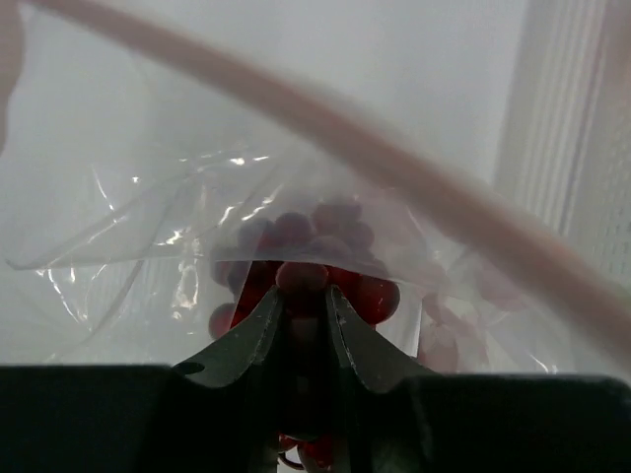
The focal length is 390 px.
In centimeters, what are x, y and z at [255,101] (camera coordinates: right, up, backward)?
(-4.2, 9.8, -27.4)

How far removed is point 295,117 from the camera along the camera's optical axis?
277mm

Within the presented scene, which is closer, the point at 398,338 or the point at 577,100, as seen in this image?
the point at 398,338

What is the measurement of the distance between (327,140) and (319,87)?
36 mm

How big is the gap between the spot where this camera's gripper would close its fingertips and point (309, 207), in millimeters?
123

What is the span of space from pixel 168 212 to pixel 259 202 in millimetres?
67

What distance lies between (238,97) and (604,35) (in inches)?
9.97

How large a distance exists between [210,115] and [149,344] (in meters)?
0.166

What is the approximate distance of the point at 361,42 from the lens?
0.265 metres

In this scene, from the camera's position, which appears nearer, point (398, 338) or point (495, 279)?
point (398, 338)

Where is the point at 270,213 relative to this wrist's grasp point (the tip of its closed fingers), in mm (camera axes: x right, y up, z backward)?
(-28, 39, -123)

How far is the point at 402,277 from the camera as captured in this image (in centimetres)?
25.5

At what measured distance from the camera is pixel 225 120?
27.4 cm

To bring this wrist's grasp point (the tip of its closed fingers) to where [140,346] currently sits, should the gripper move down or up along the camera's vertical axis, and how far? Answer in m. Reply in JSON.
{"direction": "down", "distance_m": 0.054}

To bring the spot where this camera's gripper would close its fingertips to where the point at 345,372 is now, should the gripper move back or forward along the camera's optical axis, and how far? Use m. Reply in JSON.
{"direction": "back", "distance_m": 0.079}

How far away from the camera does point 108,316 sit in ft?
0.893

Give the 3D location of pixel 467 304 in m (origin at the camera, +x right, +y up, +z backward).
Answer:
(0.106, -0.045, -0.269)

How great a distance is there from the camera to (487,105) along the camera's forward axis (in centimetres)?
26.1

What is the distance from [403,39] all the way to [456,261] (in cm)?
15.9

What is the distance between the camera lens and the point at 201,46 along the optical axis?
269mm

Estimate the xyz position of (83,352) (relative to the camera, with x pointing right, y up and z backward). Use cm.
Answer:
(-16.3, -7.9, -26.8)

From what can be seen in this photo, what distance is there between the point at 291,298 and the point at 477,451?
0.104m

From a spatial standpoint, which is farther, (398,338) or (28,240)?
(28,240)

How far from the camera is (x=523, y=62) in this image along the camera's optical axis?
0.261 metres

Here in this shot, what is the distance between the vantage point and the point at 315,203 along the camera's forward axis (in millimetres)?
264
